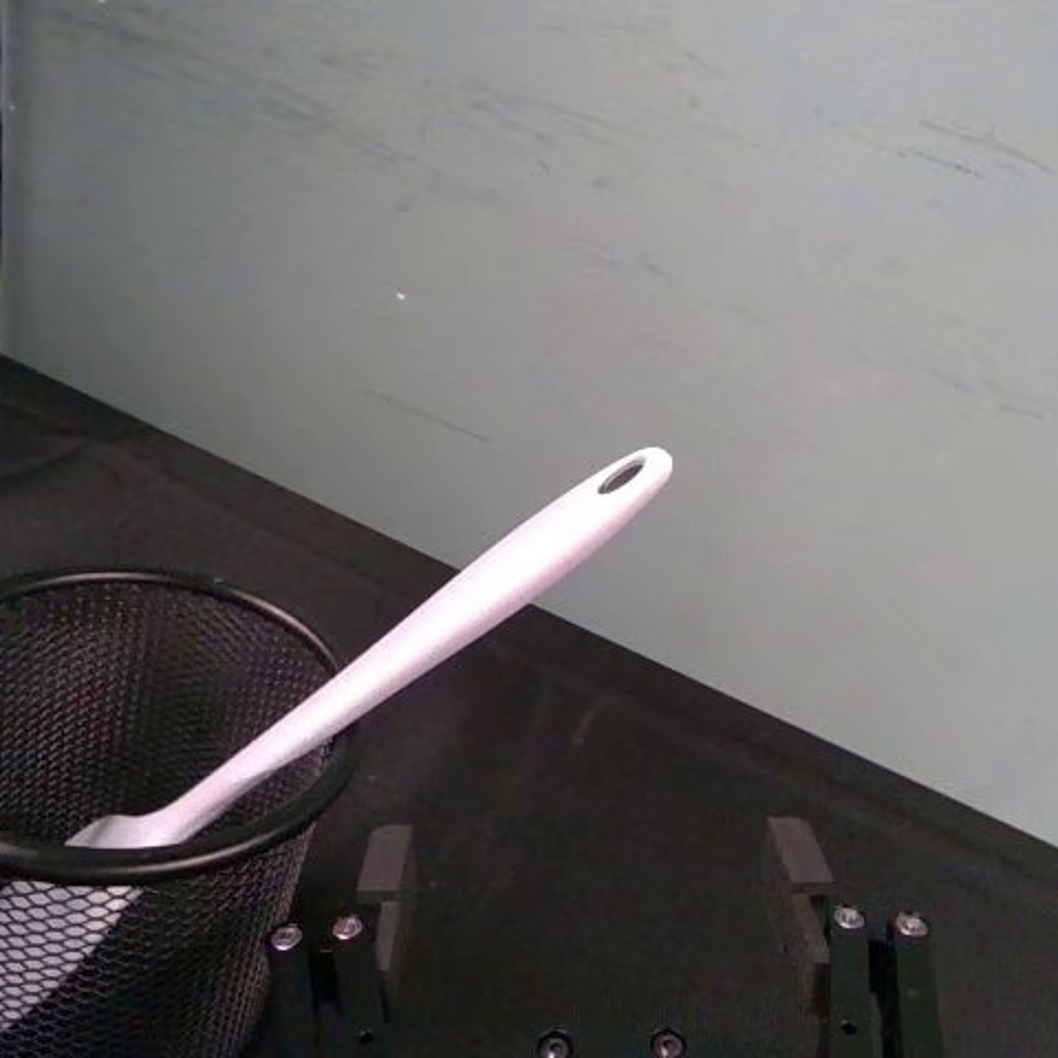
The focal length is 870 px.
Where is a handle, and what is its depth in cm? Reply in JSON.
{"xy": [558, 538], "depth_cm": 16.6}
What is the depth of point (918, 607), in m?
0.702
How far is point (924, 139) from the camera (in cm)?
58.5
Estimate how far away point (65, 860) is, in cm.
13.5
